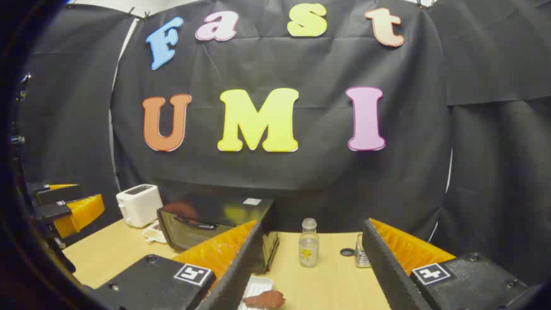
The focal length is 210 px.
What's the distance from my viewpoint to the surface at (277, 193)? Answer: around 82.5 centimetres
Checking: how far is the surface at (326, 291) from my camera right now? Answer: around 38.8 centimetres
What distance separates the surface at (180, 161) from the camera? Answer: around 85.8 centimetres
In this picture, how far from the camera is the surface at (254, 94)? Answer: around 80.8 centimetres
How much farther away does the surface at (355, 211) sit than the surface at (211, 232)? Answer: around 29.3 centimetres
